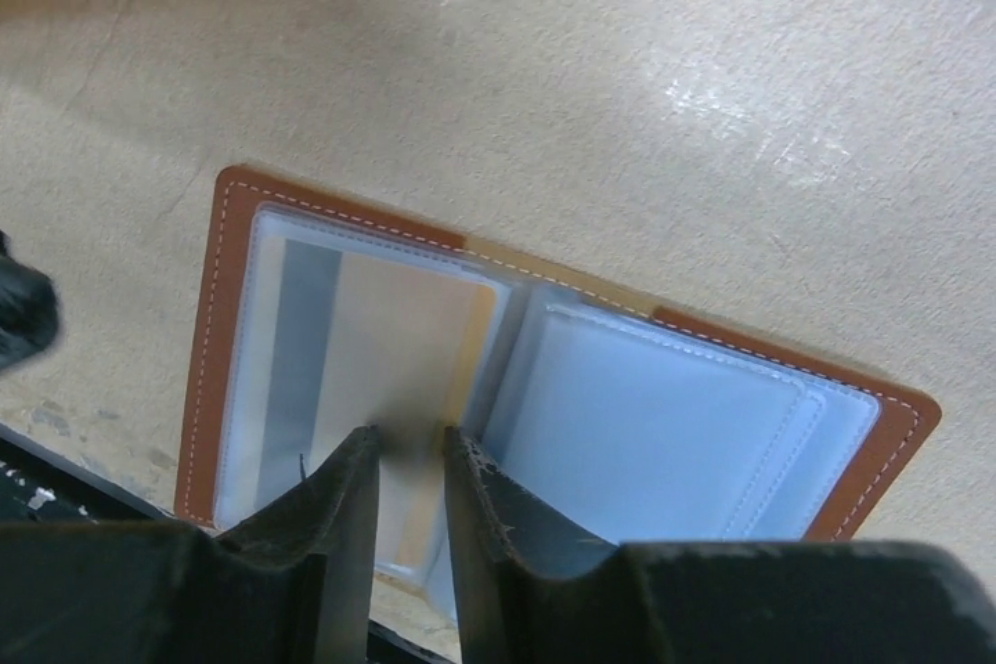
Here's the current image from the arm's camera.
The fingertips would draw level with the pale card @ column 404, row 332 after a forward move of 1.6 centimeters.
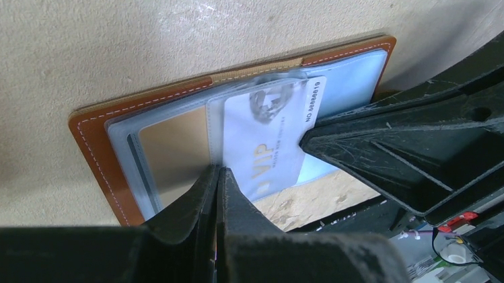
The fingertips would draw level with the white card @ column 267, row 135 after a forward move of 1.6 centimeters.
